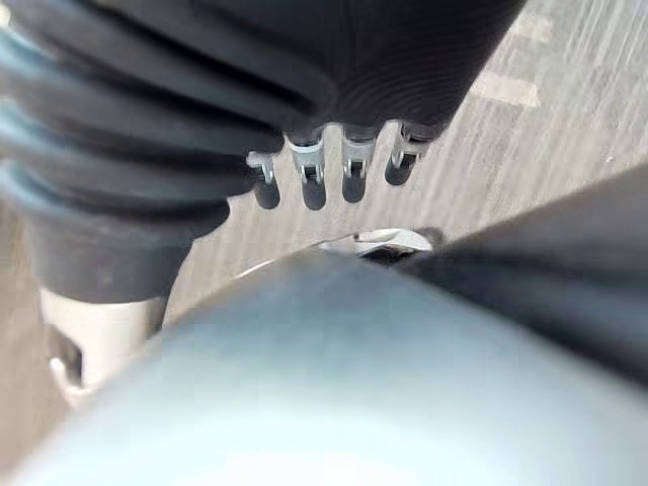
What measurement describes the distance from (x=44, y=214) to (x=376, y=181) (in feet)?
1.846

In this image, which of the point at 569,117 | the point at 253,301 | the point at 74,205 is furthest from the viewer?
the point at 569,117

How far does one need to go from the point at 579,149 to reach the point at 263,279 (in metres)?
0.615

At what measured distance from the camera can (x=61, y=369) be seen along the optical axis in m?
0.105

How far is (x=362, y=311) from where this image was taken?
3.25 inches

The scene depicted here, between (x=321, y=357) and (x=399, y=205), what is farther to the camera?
(x=399, y=205)

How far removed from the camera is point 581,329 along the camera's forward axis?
0.065 meters

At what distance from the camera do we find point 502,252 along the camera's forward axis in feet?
0.490

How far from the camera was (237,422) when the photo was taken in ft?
0.215

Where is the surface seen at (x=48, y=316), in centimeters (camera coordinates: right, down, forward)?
(-8.0, 1.8, 9.1)

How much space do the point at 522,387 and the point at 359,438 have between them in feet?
0.116

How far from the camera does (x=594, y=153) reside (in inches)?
19.26

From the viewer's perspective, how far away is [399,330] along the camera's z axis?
0.256ft

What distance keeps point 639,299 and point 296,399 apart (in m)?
0.076

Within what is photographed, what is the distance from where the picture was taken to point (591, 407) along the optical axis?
0.197 feet

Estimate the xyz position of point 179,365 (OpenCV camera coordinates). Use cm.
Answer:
(-3.7, 3.0, 8.4)

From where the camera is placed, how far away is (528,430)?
0.200 ft

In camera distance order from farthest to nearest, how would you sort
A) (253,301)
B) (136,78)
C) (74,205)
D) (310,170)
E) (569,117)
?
(569,117)
(310,170)
(253,301)
(74,205)
(136,78)

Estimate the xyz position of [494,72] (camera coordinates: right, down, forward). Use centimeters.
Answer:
(30.0, -30.7, 51.2)

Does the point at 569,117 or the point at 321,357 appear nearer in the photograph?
the point at 321,357

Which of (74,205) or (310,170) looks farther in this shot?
(310,170)

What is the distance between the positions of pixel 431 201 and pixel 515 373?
536 millimetres
